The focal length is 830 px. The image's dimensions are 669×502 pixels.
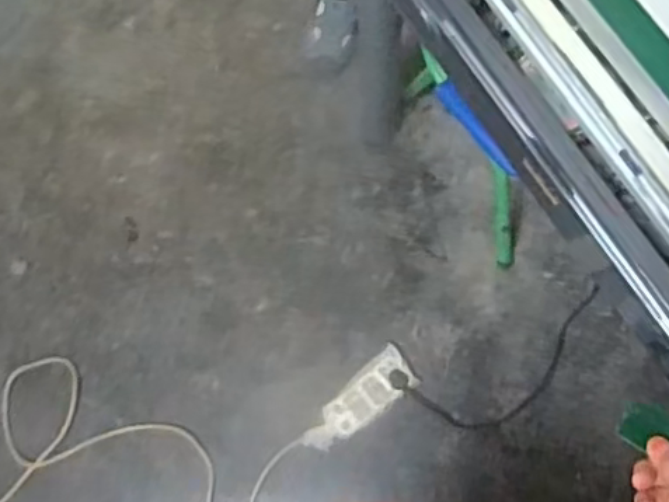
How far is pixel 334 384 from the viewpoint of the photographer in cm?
155.2

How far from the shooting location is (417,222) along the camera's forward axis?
1625 millimetres

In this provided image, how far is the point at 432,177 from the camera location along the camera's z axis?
165.5cm

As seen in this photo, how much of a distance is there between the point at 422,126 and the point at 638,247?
836 mm

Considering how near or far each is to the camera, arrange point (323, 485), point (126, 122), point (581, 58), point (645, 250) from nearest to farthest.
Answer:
point (645, 250), point (581, 58), point (323, 485), point (126, 122)

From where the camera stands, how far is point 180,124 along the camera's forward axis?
5.593ft

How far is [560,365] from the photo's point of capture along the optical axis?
156.4 cm

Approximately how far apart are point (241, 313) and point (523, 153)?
0.79m

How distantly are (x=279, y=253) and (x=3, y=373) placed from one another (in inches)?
21.47

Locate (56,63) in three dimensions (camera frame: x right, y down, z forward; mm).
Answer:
(-583, -396, 1770)

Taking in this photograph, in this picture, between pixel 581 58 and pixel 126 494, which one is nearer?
pixel 581 58

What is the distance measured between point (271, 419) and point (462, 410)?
0.35 m

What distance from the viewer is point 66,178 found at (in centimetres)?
169.1

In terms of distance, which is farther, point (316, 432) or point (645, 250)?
point (316, 432)

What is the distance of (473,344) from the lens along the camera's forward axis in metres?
1.53

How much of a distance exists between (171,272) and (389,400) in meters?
0.48

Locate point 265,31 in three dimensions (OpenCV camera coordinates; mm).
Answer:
(-144, -461, 1735)

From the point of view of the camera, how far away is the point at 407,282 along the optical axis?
1577mm

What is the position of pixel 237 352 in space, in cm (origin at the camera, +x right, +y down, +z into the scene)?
(-17.9, 18.8, 158.9)

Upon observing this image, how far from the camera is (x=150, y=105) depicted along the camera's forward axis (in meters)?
1.72

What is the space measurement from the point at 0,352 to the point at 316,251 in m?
0.61

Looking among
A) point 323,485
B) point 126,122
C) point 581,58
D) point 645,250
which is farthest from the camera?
point 126,122
